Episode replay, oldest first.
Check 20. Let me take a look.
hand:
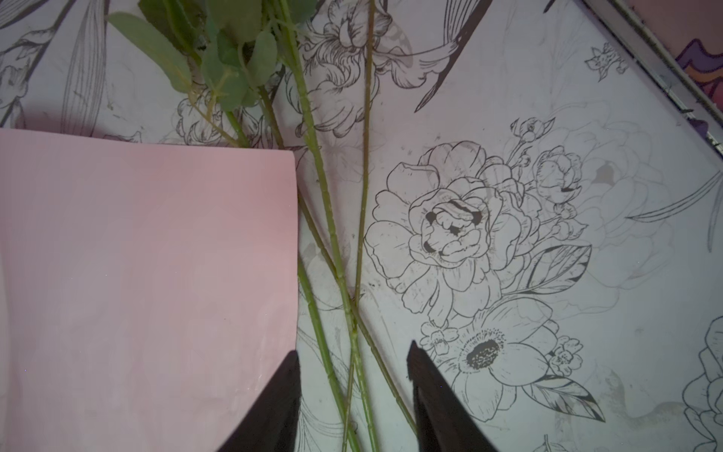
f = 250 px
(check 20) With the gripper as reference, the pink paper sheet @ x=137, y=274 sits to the left.
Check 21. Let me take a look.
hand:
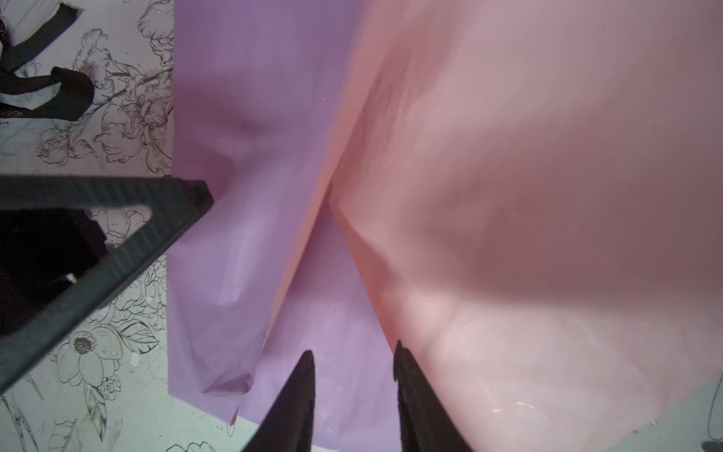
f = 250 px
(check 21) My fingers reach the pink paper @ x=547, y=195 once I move 12 cm to the right, 3 cm up and 8 cm forward.
